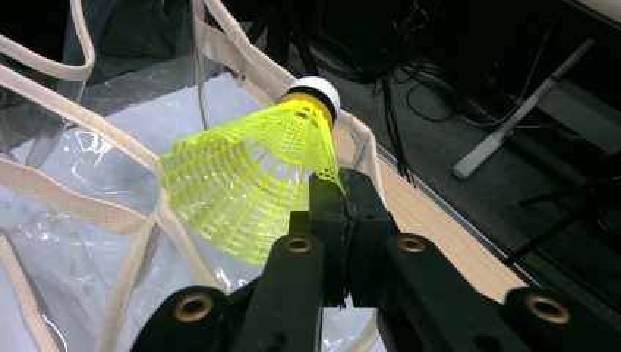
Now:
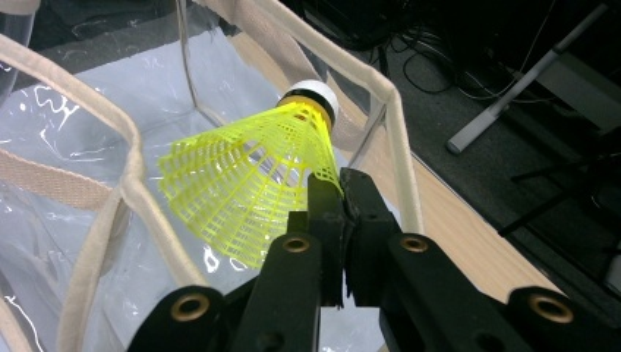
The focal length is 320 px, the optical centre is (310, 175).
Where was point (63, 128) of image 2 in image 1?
[98, 165]
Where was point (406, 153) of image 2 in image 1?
[376, 184]
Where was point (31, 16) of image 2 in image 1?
[84, 81]
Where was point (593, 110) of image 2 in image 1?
[596, 134]
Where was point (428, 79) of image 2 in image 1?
[431, 108]
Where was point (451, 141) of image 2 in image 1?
[457, 167]
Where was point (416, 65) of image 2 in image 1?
[419, 94]
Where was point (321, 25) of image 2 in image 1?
[326, 60]
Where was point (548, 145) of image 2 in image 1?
[555, 169]
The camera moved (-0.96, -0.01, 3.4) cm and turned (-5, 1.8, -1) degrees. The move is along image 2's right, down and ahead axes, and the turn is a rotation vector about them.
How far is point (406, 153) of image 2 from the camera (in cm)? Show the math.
In image 1: (376, 184)
Lens distortion: small
Without the rotation = (376, 184) rotated by (5, -1.8, 1) degrees = (366, 157)
Disparity in x = 366 − 406 = -40 px
Pixels from centre = 366 − 310 = 56 px
Depth = (focal length × move right − pixels from centre × move ahead) ÷ disparity = (320 × (-0.96) − 56 × 3.4) ÷ (-40) = (-307.2 − 190.4) ÷ (-40) = -497.6 ÷ (-40) = 12.4 cm
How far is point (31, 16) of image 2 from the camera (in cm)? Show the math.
In image 1: (84, 81)
Lens distortion: small
Without the rotation = (84, 81) rotated by (5, -1.8, 1) degrees = (63, 43)
Disparity in x = 63 − 31 = 32 px
Pixels from centre = 63 − 310 = -247 px
Depth = (focal length × move right − pixels from centre × move ahead) ÷ disparity = (320 × (-0.96) − (-247) × 3.4) ÷ 32 = (-307.2 − (-839.8)) ÷ 32 = 532.6 ÷ 32 = 16.6 cm
